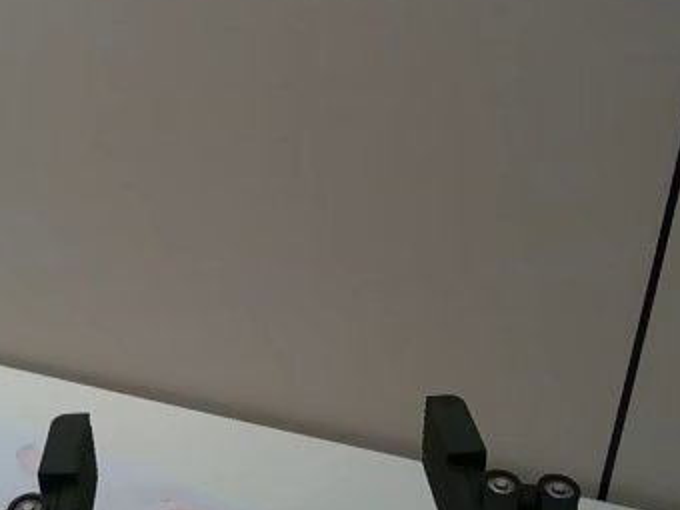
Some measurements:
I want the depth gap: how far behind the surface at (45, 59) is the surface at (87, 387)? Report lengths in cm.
7.6

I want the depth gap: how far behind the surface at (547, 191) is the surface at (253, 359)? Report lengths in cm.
7.5

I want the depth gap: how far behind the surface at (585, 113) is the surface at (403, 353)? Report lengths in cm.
6.9

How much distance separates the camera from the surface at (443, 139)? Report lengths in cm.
38.8

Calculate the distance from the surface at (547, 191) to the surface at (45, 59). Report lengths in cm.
27.3

